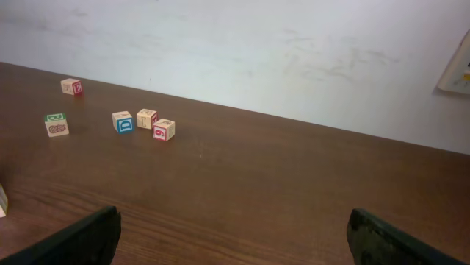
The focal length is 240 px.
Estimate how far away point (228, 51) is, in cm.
58.2
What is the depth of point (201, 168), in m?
0.400
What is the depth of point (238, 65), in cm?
59.3
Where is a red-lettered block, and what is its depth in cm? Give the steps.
Position in the image: (164, 126)
Edge pixels: (153, 129), (175, 129)
Apparent size = 175 - 153 = 22 px
True size: about 4.1 cm
Distance from the camera = focal length * true size / apparent size = 240 * 4.1 / 22 = 44.7 cm
